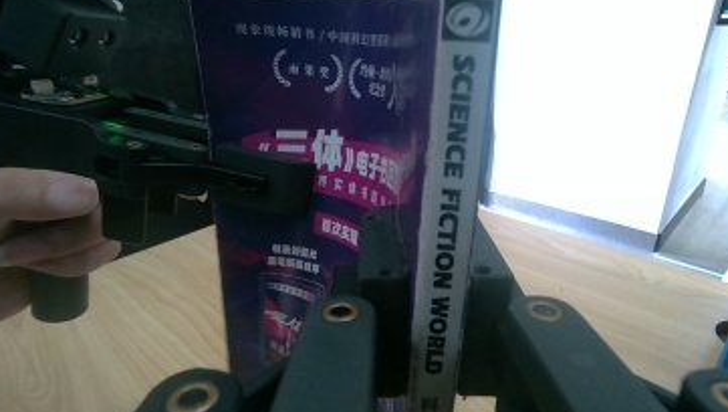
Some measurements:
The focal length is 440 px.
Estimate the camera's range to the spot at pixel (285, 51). 17.3 centimetres.
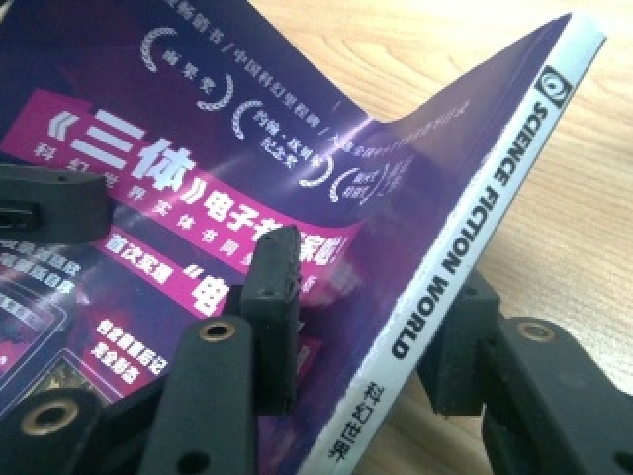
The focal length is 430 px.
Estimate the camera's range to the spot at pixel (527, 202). 12.8 centimetres.
